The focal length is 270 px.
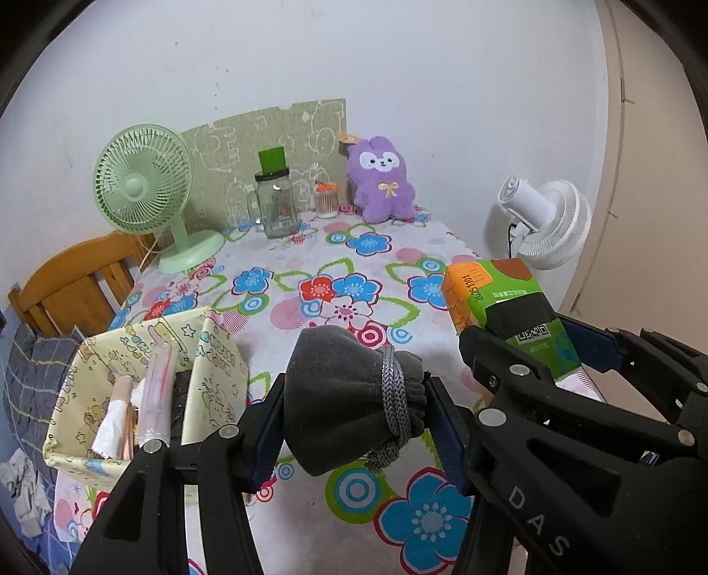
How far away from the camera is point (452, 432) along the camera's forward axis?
0.234 ft

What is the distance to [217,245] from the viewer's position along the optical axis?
21.07 inches

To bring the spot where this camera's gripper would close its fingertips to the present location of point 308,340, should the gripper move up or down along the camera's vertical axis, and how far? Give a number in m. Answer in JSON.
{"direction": "up", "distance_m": 0.023}

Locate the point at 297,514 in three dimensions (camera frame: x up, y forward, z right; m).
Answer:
(-0.165, 0.170, -0.048)

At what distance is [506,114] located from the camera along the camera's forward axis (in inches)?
21.83

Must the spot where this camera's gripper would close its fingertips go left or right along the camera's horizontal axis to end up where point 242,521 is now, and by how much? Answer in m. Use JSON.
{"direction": "left", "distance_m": 0.025}

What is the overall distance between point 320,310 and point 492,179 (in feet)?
2.29

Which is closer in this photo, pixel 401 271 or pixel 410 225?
pixel 401 271

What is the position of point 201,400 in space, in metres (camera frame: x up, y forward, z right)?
(-0.062, 0.156, -0.105)

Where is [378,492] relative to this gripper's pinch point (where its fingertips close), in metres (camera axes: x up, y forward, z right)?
(-0.113, 0.053, 0.017)

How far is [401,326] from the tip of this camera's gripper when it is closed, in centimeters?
20.4

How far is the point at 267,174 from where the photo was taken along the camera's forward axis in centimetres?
46.1

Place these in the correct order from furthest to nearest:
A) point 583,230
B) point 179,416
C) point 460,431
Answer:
point 583,230, point 179,416, point 460,431

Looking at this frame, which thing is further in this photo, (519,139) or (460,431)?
(519,139)

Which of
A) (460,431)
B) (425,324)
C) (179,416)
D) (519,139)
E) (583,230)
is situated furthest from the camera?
(519,139)

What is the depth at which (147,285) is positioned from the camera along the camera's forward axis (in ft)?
1.49

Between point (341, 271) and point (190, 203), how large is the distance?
475 mm

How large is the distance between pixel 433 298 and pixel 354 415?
0.30 m

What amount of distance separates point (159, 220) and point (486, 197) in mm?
868

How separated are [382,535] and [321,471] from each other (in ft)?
0.45

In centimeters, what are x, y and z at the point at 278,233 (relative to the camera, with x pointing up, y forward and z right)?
(15.8, 53.4, -16.3)

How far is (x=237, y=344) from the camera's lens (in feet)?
1.05

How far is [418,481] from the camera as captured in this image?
0.19 meters

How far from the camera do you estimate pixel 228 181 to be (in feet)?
1.84

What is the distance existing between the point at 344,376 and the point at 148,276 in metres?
0.62

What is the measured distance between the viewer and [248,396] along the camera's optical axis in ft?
0.85

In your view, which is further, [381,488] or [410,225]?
[410,225]
